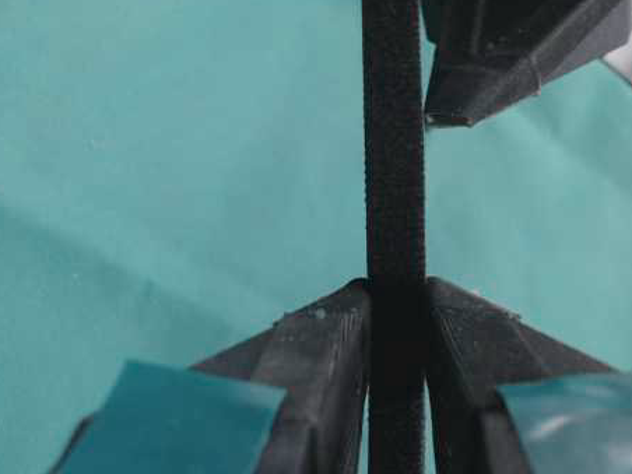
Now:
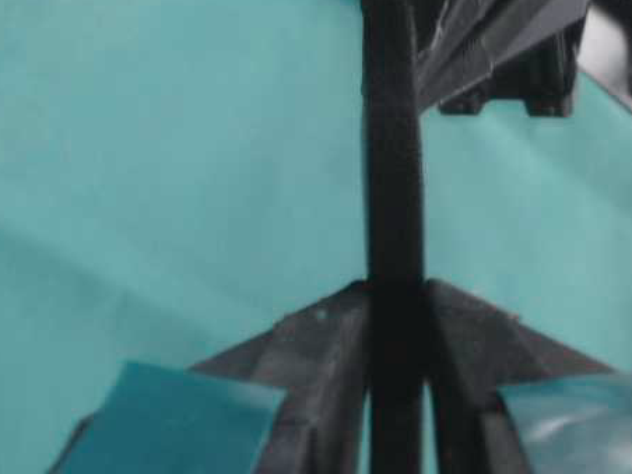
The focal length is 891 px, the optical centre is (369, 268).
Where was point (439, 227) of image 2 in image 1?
[461, 222]
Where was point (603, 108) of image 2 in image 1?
[629, 102]
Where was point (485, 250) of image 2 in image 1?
[507, 246]
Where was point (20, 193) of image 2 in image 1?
[43, 183]
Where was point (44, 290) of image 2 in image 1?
[65, 280]
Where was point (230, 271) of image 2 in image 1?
[250, 264]
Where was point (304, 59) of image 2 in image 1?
[328, 51]
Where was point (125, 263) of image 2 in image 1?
[146, 254]
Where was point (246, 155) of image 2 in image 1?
[269, 148]
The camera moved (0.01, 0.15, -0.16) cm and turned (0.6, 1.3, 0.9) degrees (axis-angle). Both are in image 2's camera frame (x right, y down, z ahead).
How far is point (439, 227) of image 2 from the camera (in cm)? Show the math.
Match in image 1: (461, 222)
Lens distortion: small
With the camera's turn undone = (461, 222) rotated by (-0.6, -1.3, -0.9) degrees = (440, 230)
Parallax in y = 230 - 227 = 3 px, too small to triangulate
Estimated depth ≈ 54.8 cm
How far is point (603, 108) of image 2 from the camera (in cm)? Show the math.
Match in image 1: (629, 102)
Lens distortion: small
With the camera's turn undone = (629, 102) rotated by (-0.6, -1.3, -0.9) degrees = (604, 109)
Parallax in x = 604 - 603 = 1 px, too small to triangulate
Estimated depth ≈ 73.0 cm
